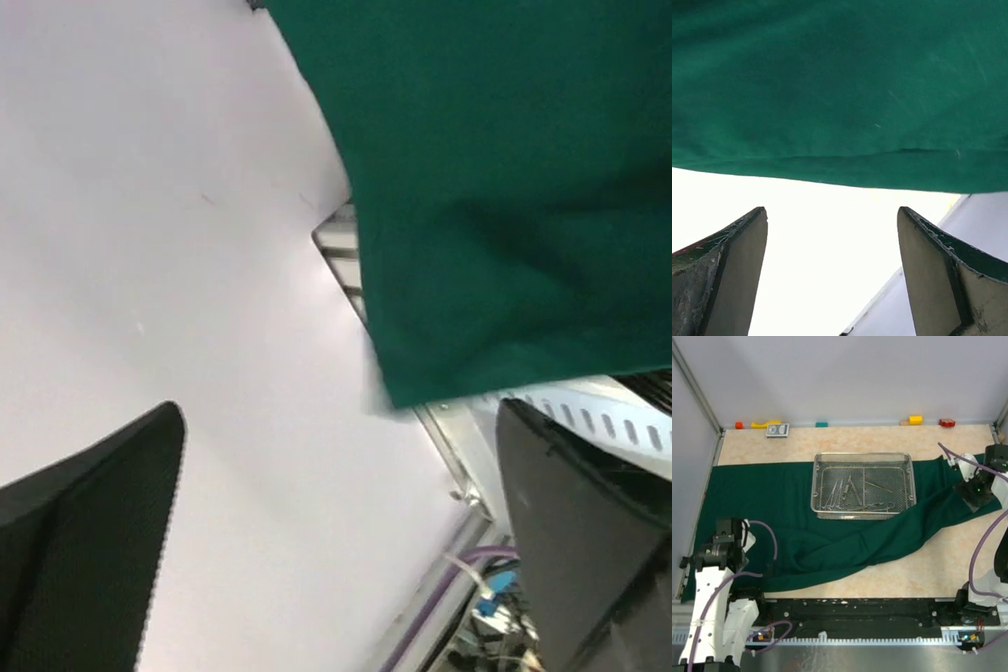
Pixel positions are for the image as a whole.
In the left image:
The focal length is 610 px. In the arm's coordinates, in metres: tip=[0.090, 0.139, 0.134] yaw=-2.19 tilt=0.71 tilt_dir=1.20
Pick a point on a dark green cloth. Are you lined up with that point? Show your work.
Dark green cloth: at (632, 181)
Where the gripper would land if lowered straight down: (573, 156)
Error right in the picture ≈ 0.020 m
Error up in the picture ≈ 0.001 m
Picture right, in the arm's axes = (cos(yaw), sin(yaw)) = (cos(-2.19), sin(-2.19)) = (-0.580, -0.814)
Picture up, in the arm's axes = (-sin(yaw), cos(yaw)) = (0.814, -0.580)
Move = error right · picture right + error up · picture up = 0.020 · (-0.580, -0.814) + 0.001 · (0.814, -0.580) = (-0.011, -0.017) m
Goal = tip + move = (0.090, 0.139) + (-0.011, -0.017) = (0.079, 0.122) m
Length of the move = √((-0.011)² + (-0.017)²) = 0.02025 m
Lined up (within 0.02 m)? 0.02025 ≥ 0.02, so no
